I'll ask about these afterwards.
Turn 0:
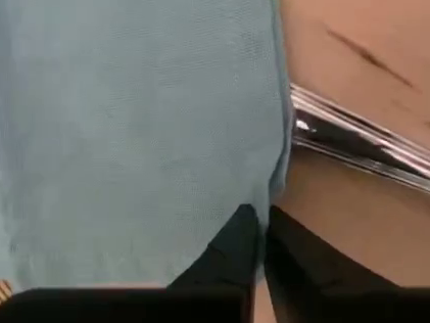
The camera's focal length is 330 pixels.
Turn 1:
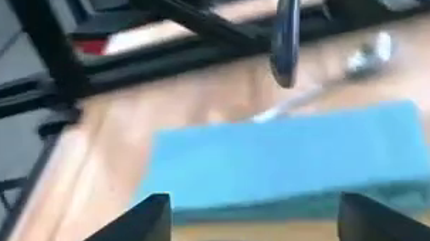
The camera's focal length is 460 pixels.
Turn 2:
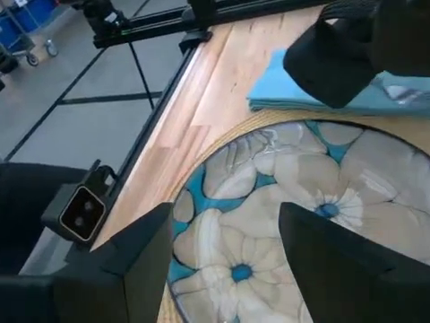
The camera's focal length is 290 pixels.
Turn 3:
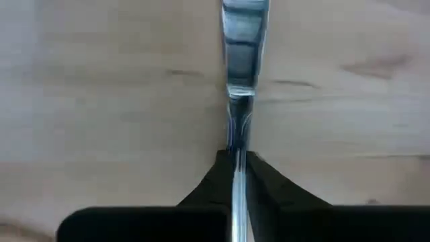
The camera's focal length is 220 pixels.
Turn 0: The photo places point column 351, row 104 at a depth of 10.3 cm.
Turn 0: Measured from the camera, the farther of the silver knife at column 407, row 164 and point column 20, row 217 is point column 20, row 217.
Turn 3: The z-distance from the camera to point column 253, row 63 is 10.6 cm.
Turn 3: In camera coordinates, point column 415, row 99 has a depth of 14.5 cm.
